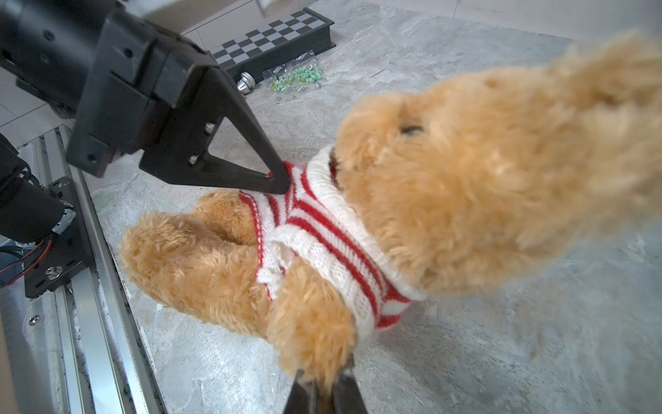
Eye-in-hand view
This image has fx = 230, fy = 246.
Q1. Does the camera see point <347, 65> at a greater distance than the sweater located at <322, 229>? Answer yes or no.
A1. yes

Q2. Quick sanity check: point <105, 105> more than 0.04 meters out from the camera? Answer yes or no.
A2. yes

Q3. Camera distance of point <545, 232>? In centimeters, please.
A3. approximately 7.3 centimeters

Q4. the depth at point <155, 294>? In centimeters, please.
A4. approximately 15.7 centimeters

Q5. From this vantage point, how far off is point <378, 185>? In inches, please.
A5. approximately 3.7 inches

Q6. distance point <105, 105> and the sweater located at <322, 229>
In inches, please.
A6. approximately 3.9 inches

